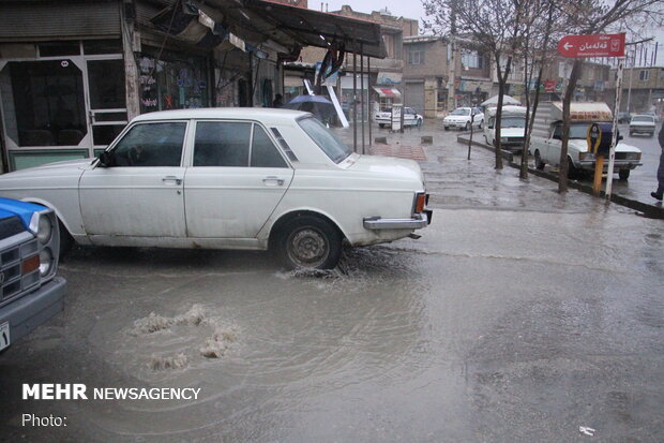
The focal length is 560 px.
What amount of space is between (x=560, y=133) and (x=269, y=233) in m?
13.1

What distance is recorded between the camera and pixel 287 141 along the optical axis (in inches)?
221

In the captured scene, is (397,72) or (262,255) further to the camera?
(397,72)

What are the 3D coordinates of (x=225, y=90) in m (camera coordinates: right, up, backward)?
(-2.72, 3.34, -14.23)

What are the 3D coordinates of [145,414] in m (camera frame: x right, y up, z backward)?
(-1.12, -1.16, -3.36)

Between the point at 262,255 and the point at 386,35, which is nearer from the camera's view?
the point at 262,255

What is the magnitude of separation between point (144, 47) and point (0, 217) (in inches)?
296

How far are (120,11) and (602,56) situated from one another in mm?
8682

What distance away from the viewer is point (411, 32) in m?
55.9

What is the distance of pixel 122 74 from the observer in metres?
9.69

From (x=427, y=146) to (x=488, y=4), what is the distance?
11133 mm

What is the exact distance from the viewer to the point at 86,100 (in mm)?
9938

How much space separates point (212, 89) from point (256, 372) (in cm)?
1032

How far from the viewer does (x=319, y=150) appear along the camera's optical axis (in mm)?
5629

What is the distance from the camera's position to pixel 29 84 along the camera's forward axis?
10031mm

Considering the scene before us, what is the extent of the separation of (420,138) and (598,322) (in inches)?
1040

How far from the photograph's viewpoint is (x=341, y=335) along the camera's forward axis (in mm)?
4461

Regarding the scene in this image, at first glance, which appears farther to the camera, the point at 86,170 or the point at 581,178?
the point at 581,178

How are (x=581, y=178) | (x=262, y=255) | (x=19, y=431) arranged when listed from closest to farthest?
(x=19, y=431) < (x=262, y=255) < (x=581, y=178)

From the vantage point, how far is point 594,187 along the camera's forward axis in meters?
12.0

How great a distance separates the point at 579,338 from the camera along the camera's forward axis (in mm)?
4449

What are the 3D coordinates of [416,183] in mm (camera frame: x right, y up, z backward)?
(830, 370, -5504)

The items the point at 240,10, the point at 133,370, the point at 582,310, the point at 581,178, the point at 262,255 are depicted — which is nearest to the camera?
the point at 133,370
